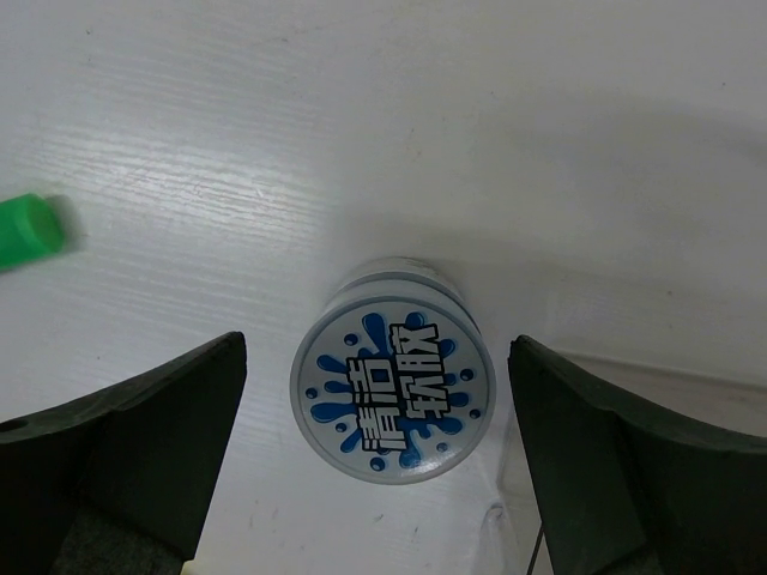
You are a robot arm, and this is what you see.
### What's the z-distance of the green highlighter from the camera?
19.0 cm

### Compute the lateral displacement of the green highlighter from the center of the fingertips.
14.3 cm left

